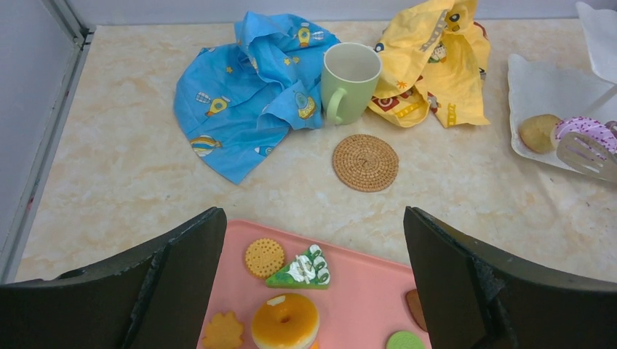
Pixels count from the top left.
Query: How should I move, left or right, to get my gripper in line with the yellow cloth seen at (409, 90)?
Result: Right, as far as I can tell.
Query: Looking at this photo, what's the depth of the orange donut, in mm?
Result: Around 319 millimeters.
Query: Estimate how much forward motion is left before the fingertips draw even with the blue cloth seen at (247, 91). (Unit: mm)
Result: Around 343 millimeters to go.
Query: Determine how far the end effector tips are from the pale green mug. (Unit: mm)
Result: I'd put it at 368 millimeters.
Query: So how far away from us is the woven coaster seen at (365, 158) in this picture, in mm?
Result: Depth: 468 millimeters.
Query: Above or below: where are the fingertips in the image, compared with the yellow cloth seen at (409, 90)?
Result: The fingertips appear below the yellow cloth seen at (409, 90) in the image.
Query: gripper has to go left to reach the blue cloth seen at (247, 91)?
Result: yes
